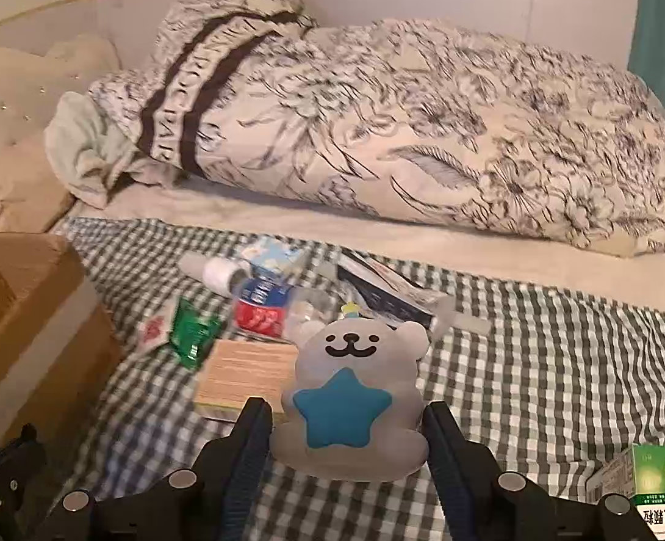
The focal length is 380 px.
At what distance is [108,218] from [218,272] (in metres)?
0.341

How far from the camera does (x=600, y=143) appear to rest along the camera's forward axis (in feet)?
1.528

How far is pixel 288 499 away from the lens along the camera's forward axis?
0.244 m

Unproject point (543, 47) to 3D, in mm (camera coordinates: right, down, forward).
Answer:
(427, -481, 597)

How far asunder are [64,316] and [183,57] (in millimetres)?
461

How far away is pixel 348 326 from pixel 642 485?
9.44 inches

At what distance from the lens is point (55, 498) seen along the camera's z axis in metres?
0.227

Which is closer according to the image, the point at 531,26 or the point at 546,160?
the point at 546,160

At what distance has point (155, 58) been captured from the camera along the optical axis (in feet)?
2.321

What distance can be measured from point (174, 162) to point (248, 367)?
15.00 inches

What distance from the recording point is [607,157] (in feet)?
1.495

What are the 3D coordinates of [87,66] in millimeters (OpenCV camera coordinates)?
(-1042, -902, 1182)

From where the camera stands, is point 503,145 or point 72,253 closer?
point 72,253

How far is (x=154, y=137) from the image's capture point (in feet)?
1.740

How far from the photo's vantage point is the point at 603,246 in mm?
468

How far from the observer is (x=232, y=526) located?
0.064 meters

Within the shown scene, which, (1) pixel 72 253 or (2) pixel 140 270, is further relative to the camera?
(2) pixel 140 270

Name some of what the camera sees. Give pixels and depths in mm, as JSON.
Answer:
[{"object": "floral duvet", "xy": [409, 126], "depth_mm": 467}, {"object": "bear toy", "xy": [348, 395], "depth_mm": 108}]
